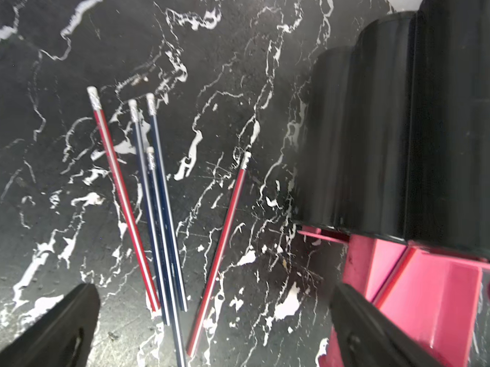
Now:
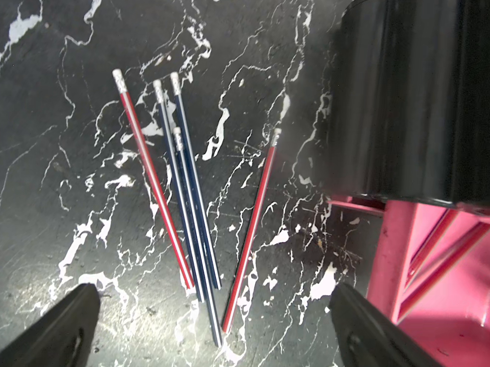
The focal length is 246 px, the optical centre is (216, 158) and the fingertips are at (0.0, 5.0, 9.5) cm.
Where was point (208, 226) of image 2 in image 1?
[177, 246]
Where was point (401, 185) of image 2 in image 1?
[362, 221]
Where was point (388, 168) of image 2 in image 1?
[352, 204]
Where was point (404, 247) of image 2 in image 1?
[366, 274]
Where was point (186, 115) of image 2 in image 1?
[160, 135]
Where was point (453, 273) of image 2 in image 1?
[406, 296]
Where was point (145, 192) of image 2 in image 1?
[114, 210]
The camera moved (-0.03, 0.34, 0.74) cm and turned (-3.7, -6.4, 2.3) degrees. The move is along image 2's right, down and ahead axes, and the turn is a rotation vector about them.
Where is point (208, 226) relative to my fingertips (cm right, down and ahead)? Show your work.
In image 1: (177, 246)
Lens distortion: small
With the camera's turn undone = (177, 246) rotated by (3.7, 6.4, -2.3) degrees = (208, 229)
Disparity in y = 229 - 226 = 3 px, too small to triangulate
Depth by eye ≈ 22.4 cm
Right of the camera ≈ -0.7 cm
Down from the camera ≈ 5.8 cm
Offset = (right, down, depth) - fingertips = (-0.7, 5.8, 22.4) - (0.0, 5.0, 9.5) = (-0.7, 0.8, 12.9) cm
If I closed now, would that point be between the fingertips? no
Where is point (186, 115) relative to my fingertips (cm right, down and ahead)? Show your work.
In image 1: (160, 135)
Lens distortion: small
With the camera's turn undone = (160, 135) rotated by (3.7, 6.4, -2.3) degrees = (187, 121)
Disparity in y = 121 - 115 = 6 px, too small to triangulate
Depth by eye ≈ 22.8 cm
Right of the camera ≈ -2.8 cm
Down from the camera ≈ -3.8 cm
Offset = (right, down, depth) - fingertips = (-2.8, -3.8, 22.8) - (0.0, 5.0, 9.5) = (-2.8, -8.8, 13.3) cm
If I closed now, would that point be between the fingertips? no
